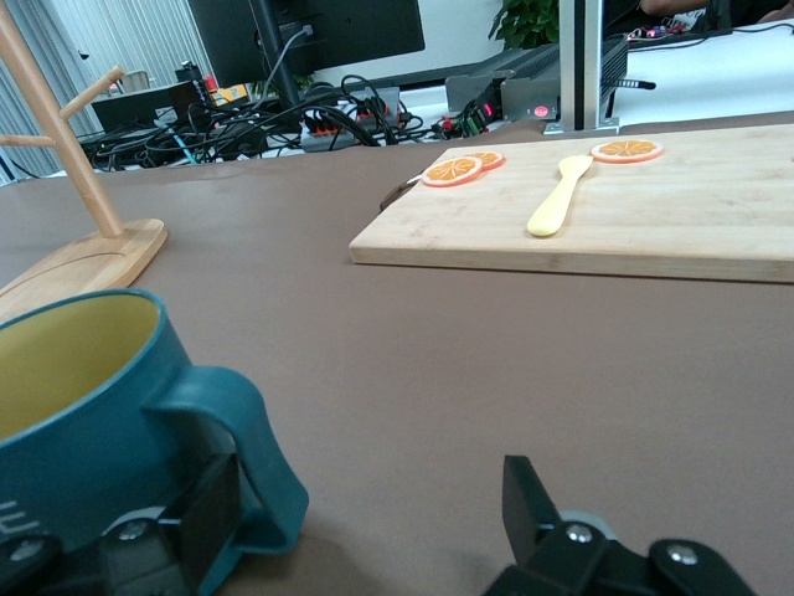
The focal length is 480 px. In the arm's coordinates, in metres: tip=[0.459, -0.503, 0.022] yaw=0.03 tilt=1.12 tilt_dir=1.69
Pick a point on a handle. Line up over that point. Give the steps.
Handle: pixel (216, 394)
Spot straight below the gripper: (388, 536)
Error right in the picture ≈ -0.033 m
Error up in the picture ≈ -0.004 m
Picture right, in the arm's axes = (cos(yaw), sin(yaw)) = (cos(0.03), sin(0.03)) = (1.000, 0.030)
Picture up, in the arm's axes = (-sin(yaw), cos(yaw)) = (-0.030, 1.000)
Move = error right × picture right + error up × picture up = -0.033 × (1.000, 0.030) + (-0.004) × (-0.030, 1.000) = (-0.033, -0.005) m
Goal = tip + move = (0.459, -0.503) + (-0.033, -0.005) = (0.426, -0.508) m
Distance to move = √((-0.033)² + (-0.005)²) = 0.033 m
Already lined up (within 0.02 m)? 0.033 ≥ 0.02, so no
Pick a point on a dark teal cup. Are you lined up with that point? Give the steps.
Dark teal cup: pixel (112, 421)
Spot straight below the gripper: (388, 536)
Error right in the picture ≈ -0.057 m
Error up in the picture ≈ -0.015 m (measured in the arm's xy plane; from this camera angle, the point appears above the landing spot)
Picture right, in the arm's axes = (cos(yaw), sin(yaw)) = (cos(0.03), sin(0.03)) = (1.000, 0.030)
Picture up, in the arm's axes = (-sin(yaw), cos(yaw)) = (-0.030, 1.000)
Move = error right × picture right + error up × picture up = -0.057 × (1.000, 0.030) + (-0.015) × (-0.030, 1.000) = (-0.057, -0.017) m
Goal = tip + move = (0.459, -0.503) + (-0.057, -0.017) = (0.402, -0.520) m
Distance to move = √((-0.057)² + (-0.017)²) = 0.059 m
Lined up (within 0.02 m)? 0.059 ≥ 0.02, so no
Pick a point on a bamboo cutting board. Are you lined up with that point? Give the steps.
Bamboo cutting board: pixel (701, 211)
Spot straight below the gripper: (388, 536)
Error right in the picture ≈ 0.209 m
Error up in the picture ≈ 0.188 m
Picture right, in the arm's axes = (cos(yaw), sin(yaw)) = (cos(0.03), sin(0.03)) = (1.000, 0.030)
Picture up, in the arm's axes = (-sin(yaw), cos(yaw)) = (-0.030, 1.000)
Move = error right × picture right + error up × picture up = 0.209 × (1.000, 0.030) + 0.188 × (-0.030, 1.000) = (0.203, 0.194) m
Goal = tip + move = (0.459, -0.503) + (0.203, 0.194) = (0.662, -0.309) m
Distance to move = √(0.203² + 0.194²) = 0.281 m
Lined up (within 0.02 m)? 0.281 ≥ 0.02, so no
